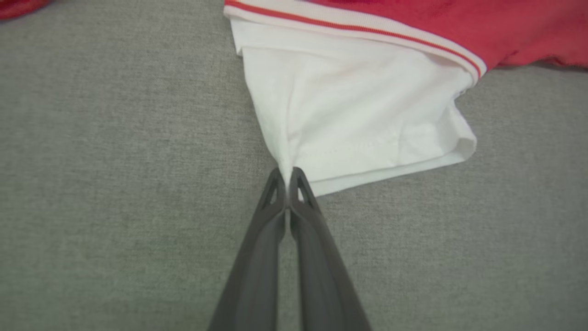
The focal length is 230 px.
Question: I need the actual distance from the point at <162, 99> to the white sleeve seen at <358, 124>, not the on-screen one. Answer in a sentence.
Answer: The vector from the point at <162, 99> to the white sleeve seen at <358, 124> has a length of 10.8 centimeters.

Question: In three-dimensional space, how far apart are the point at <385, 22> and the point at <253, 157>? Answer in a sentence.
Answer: The straight-line distance between the point at <385, 22> and the point at <253, 157> is 11.3 centimeters.

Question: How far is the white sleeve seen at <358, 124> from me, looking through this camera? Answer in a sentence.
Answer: The white sleeve seen at <358, 124> appears at a camera distance of 12.2 centimeters.

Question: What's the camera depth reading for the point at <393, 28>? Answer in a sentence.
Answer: The range from the camera to the point at <393, 28> is 13.3 centimeters.

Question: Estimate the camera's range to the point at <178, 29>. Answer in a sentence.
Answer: The estimated depth of the point at <178, 29> from the camera is 13.2 centimeters.

